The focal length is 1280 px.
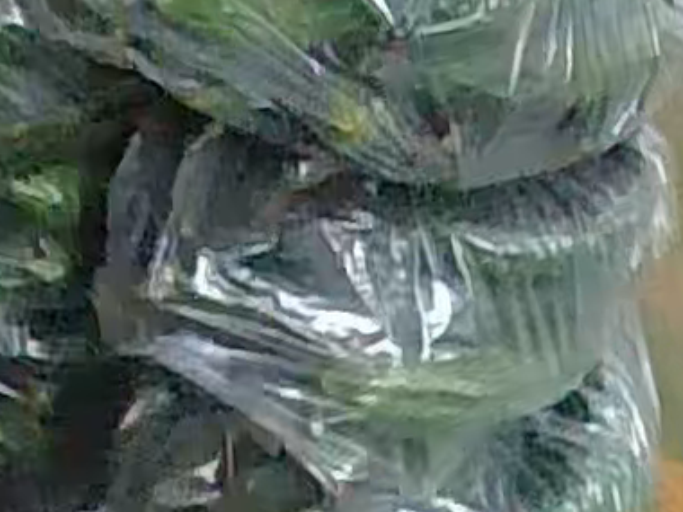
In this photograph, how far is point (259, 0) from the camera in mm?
502

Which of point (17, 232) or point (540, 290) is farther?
point (17, 232)

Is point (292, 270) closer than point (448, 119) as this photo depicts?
No

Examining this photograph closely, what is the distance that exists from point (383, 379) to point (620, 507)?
0.17 meters

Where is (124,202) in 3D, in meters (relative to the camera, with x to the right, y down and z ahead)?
(-0.106, -0.027, 0.628)

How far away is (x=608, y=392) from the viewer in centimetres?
68.9

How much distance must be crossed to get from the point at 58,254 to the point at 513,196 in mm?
259

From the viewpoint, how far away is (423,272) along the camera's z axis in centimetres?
56.7

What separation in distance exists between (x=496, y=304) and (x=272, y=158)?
121 millimetres

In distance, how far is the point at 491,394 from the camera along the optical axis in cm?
58.7

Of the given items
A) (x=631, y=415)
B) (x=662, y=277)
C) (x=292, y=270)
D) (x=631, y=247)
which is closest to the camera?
(x=292, y=270)

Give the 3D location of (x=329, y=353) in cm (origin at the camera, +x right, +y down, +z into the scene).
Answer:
(-0.5, 4.1, 55.4)

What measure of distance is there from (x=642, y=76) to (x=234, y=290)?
0.21 m

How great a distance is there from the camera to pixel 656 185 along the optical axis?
0.67 meters

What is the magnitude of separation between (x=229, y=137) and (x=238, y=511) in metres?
0.19

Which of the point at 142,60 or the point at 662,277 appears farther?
the point at 662,277

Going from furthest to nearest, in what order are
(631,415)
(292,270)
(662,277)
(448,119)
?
(662,277), (631,415), (292,270), (448,119)

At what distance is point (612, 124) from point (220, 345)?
0.20m

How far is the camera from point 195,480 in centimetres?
65.1

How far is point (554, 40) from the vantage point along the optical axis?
20.54 inches

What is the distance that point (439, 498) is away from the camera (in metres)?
0.61

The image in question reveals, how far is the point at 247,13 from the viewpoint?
50.2 cm

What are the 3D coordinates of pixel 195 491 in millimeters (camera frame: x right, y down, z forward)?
(-72, 116, 650)
